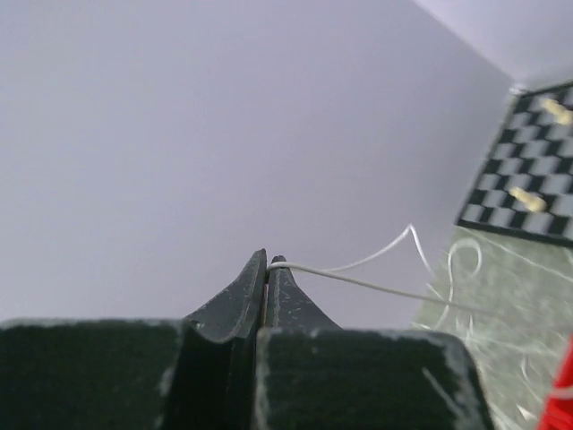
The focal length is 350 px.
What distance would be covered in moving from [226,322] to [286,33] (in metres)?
0.690

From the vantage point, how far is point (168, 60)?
59.8cm

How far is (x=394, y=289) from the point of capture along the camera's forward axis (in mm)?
763

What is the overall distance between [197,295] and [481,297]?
1.716 feet

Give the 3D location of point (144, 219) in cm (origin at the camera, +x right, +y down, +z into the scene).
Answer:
(-24.8, 0.3, 61.5)

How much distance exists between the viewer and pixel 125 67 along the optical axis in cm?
57.6

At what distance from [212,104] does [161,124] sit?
0.097m

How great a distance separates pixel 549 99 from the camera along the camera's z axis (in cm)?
61.6

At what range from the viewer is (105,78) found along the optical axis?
0.567 meters

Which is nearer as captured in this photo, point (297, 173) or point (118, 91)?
point (118, 91)

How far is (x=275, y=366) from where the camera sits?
0.032 metres

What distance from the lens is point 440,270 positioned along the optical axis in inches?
29.79

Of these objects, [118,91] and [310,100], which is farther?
[310,100]

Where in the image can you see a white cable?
(376, 285)

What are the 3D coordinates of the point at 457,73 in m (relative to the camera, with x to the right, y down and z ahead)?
(0.378, -0.317, 0.764)

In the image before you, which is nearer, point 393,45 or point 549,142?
point 549,142

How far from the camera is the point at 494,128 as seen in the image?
2.626 ft

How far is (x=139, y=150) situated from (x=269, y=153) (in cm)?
23.3
